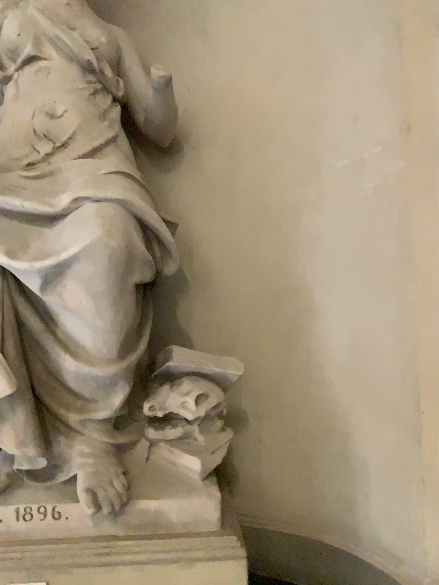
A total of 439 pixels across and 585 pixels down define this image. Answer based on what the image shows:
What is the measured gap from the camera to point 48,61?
2.37 m

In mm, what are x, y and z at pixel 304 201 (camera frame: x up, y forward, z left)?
(490, 2658, -457)

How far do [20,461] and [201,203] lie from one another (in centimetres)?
175

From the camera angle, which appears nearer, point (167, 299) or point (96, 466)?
point (96, 466)

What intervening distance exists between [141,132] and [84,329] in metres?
1.56

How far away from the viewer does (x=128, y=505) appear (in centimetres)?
193

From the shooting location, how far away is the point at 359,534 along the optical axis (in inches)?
90.3

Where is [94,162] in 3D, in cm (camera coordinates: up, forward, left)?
(57, 214, 56)

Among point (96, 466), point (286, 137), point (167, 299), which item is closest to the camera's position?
point (96, 466)

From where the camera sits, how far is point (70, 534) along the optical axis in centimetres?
188

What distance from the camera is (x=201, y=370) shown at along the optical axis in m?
2.20

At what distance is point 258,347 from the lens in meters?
2.76

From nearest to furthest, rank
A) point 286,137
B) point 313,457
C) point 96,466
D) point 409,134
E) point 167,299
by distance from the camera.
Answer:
1. point 96,466
2. point 409,134
3. point 313,457
4. point 286,137
5. point 167,299

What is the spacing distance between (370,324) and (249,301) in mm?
750

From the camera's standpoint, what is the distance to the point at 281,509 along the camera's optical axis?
261 centimetres

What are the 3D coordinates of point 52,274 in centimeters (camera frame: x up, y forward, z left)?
(6, 170, 58)

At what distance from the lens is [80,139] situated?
89.6 inches

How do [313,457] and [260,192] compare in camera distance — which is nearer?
[313,457]

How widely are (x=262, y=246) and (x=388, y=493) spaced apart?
1401 millimetres

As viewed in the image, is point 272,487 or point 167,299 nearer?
point 272,487

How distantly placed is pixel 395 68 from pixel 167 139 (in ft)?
4.02

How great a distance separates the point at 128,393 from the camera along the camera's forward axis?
2.26 metres

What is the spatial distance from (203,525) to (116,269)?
1066 mm
